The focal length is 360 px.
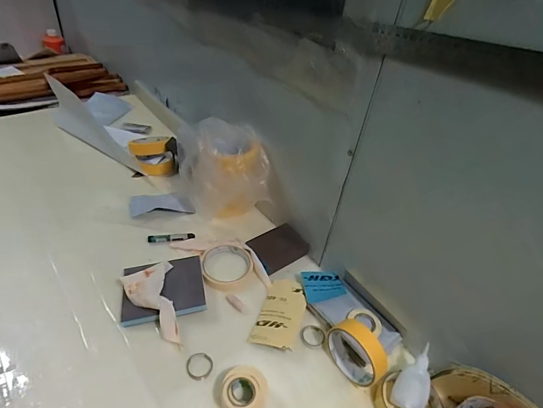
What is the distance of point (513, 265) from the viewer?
21.03 inches

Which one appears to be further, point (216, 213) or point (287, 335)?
point (216, 213)

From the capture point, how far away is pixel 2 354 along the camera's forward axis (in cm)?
47.2

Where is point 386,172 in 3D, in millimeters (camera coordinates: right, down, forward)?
(174, -47, 549)

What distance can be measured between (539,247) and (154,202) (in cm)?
64.7

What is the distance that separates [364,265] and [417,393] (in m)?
0.20

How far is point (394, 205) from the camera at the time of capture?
1.865 ft

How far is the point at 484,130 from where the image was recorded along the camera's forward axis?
1.472 ft

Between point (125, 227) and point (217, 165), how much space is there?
0.22 meters

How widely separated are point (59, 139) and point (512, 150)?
3.009ft

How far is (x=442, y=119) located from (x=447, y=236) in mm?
200

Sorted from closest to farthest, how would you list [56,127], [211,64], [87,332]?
[87,332]
[56,127]
[211,64]

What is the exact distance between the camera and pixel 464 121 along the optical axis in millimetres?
451

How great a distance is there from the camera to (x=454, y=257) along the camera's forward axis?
56.2 cm

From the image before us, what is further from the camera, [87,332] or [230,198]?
[230,198]

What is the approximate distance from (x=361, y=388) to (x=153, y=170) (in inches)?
23.19

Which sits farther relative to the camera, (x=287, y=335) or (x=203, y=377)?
(x=287, y=335)

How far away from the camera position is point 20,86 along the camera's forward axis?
109.6 centimetres

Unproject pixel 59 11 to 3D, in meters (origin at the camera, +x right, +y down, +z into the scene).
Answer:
(-0.892, -0.810, 1.522)

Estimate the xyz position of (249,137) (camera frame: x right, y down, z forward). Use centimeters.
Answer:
(-3.9, -12.0, 65.2)

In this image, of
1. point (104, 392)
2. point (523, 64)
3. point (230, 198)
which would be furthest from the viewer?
point (230, 198)

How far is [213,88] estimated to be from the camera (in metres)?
1.54

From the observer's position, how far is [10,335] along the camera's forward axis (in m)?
0.49
